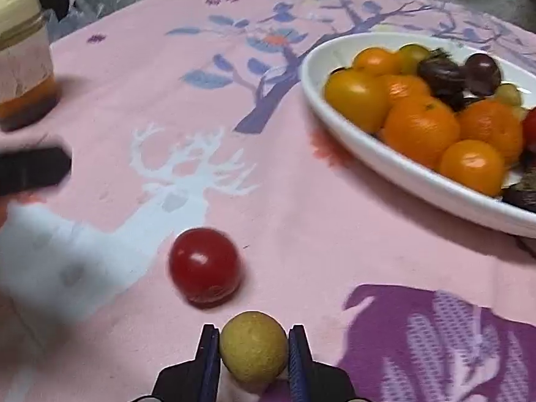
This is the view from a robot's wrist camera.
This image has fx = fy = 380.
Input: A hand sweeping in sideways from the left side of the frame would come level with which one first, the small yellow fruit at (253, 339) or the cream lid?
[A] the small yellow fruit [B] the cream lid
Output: [B] the cream lid
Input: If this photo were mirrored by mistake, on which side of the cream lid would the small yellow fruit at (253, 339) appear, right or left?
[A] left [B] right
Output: [A] left
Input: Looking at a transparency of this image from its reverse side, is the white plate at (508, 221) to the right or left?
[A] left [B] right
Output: [A] left
